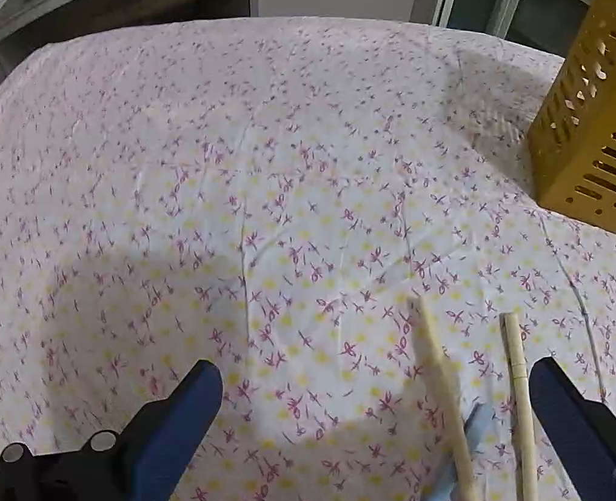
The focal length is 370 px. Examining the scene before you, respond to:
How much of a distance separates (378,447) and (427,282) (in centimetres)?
7.5

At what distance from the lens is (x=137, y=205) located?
184 millimetres

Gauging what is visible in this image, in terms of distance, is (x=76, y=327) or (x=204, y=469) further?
(x=76, y=327)

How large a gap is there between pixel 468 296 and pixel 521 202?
0.076 metres

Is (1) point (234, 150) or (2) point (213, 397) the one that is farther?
(1) point (234, 150)

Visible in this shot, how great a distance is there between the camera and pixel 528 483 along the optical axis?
11.0 centimetres

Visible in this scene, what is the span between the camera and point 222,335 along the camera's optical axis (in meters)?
0.149

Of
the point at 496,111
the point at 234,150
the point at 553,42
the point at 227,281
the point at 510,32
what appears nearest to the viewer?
the point at 227,281

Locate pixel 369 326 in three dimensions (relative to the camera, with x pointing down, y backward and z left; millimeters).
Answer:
(31, -150, -25)

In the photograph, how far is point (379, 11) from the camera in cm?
95.8

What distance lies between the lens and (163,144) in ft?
0.680

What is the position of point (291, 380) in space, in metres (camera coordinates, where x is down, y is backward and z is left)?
(0.050, -0.139, 0.007)

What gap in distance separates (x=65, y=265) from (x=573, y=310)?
260 millimetres

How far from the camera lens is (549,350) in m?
0.141

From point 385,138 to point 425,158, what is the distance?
0.026m

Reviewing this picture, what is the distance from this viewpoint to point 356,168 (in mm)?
195

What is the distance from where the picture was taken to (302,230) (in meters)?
0.175
